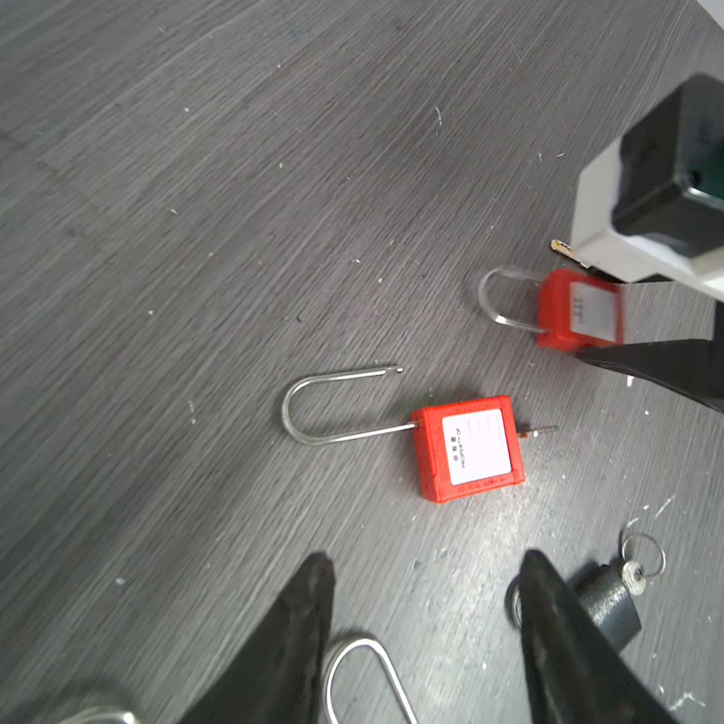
The gripper's vertical error to the lock located at [578, 303], expressed in its own frame, is 7 millimetres up.
Relative to my fingers, the lock located at [578, 303] is on my right.
In the gripper's forward direction, the gap from the tips to the lock located at [578, 303] measures 146 millimetres.
